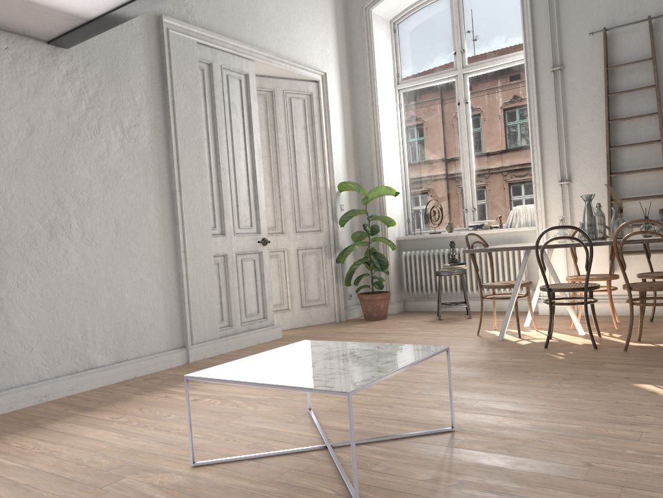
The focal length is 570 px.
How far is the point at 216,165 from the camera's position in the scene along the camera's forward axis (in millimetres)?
5324

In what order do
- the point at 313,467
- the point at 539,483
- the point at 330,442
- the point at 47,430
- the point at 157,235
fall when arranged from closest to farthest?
the point at 539,483
the point at 313,467
the point at 330,442
the point at 47,430
the point at 157,235

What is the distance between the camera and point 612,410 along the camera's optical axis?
2789 mm

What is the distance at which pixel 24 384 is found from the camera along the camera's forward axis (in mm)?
3759

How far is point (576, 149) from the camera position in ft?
19.0

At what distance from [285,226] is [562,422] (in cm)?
420

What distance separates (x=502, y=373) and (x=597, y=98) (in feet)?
11.2

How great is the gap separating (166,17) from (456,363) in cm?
366

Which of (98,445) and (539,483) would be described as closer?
(539,483)

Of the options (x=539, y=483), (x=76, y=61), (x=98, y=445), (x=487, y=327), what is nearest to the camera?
(x=539, y=483)

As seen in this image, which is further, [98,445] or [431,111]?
[431,111]

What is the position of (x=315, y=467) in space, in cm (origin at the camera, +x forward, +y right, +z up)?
(234, -6, -87)

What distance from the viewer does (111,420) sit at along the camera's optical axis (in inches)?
129

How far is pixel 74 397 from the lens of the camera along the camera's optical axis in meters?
3.92

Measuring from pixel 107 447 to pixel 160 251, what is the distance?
215 centimetres

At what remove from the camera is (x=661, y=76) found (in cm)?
534

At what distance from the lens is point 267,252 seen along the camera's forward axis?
582cm

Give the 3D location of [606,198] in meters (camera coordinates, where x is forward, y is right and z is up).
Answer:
(5.66, 2.72, 0.54)

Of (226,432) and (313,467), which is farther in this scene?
(226,432)

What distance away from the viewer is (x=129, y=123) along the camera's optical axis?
453cm

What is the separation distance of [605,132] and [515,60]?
149 centimetres

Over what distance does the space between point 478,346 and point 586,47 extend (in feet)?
10.7

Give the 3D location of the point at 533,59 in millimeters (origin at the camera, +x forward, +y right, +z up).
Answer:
(5949, 2090, 2007)
